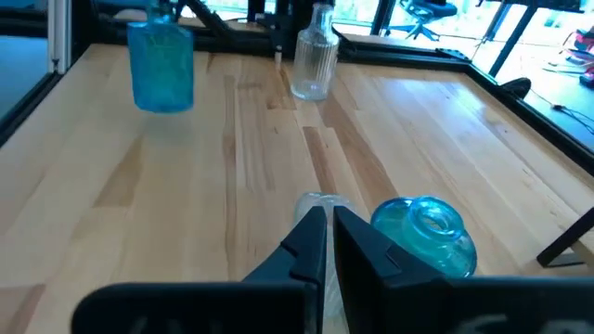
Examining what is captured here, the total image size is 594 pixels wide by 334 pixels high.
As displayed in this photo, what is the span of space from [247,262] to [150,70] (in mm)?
219

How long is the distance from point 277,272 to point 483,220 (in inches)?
13.25

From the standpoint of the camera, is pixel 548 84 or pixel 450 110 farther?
pixel 548 84

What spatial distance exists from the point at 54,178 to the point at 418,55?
0.681 m

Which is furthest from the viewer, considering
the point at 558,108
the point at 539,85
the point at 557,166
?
the point at 539,85

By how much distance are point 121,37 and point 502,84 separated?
69.5 centimetres

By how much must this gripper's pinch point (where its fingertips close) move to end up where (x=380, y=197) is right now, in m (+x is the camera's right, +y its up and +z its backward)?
(0.075, -0.014, -0.220)

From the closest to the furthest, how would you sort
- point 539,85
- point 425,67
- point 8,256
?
point 8,256
point 425,67
point 539,85

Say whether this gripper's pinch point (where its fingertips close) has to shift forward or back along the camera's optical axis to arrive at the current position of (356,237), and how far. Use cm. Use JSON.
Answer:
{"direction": "back", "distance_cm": 3.1}

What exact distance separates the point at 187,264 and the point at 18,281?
0.111 metres

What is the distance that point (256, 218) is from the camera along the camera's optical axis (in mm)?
282

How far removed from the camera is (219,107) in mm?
411

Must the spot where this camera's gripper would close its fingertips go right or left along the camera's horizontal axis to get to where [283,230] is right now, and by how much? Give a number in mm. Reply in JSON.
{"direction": "left", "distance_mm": 28}

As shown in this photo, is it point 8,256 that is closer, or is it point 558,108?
point 8,256

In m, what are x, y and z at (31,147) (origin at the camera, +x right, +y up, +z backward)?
(-0.276, 0.021, -0.303)

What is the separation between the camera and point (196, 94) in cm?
42.6

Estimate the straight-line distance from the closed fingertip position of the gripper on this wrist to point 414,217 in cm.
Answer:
10.2

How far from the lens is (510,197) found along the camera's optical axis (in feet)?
1.199

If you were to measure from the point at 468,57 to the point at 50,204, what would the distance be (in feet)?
2.573

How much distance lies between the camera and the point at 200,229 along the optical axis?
0.263m

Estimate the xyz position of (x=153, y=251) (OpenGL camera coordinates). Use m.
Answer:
(-0.120, -0.068, -0.241)

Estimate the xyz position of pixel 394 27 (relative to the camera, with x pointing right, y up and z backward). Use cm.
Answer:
(108.7, 166.0, -355.2)

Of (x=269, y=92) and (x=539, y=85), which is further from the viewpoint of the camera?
(x=539, y=85)

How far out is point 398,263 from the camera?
65 mm

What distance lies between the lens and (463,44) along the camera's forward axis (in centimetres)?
354.3

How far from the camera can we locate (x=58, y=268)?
0.720 ft

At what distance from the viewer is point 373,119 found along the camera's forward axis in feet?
1.483
